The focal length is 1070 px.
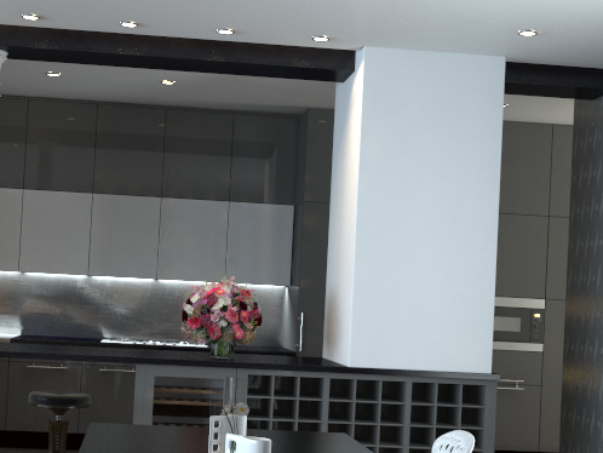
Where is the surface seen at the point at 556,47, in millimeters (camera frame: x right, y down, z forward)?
(1580, -1108, 6838)

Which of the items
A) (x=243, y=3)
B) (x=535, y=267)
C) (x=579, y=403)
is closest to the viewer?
(x=243, y=3)

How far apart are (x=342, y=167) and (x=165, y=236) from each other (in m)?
2.43

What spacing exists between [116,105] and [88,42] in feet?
7.87

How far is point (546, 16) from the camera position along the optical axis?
6.13 meters

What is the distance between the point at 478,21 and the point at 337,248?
1.96 m

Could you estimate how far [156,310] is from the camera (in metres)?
9.69

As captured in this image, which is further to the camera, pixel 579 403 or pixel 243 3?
pixel 579 403

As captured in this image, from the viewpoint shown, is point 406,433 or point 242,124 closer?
point 406,433

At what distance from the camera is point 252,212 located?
374 inches

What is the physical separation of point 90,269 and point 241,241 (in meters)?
1.35

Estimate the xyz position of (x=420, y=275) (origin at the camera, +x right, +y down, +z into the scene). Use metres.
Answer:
(0.76, 0.32, 6.95)

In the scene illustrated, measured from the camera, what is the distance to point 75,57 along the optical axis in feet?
23.6

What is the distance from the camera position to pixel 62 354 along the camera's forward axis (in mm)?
6573

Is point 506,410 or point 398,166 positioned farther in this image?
point 506,410

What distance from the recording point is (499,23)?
6317 mm

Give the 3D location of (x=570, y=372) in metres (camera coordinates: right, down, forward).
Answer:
(1.97, 1.07, 7.96)

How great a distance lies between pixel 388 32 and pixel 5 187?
13.5 feet

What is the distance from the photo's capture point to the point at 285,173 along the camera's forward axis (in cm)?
957

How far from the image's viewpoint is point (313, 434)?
16.2 ft

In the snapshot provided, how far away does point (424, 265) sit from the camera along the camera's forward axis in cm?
696

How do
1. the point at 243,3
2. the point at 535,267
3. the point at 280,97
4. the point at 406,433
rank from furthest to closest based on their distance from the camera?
the point at 535,267, the point at 280,97, the point at 406,433, the point at 243,3

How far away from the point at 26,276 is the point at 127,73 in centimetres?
244
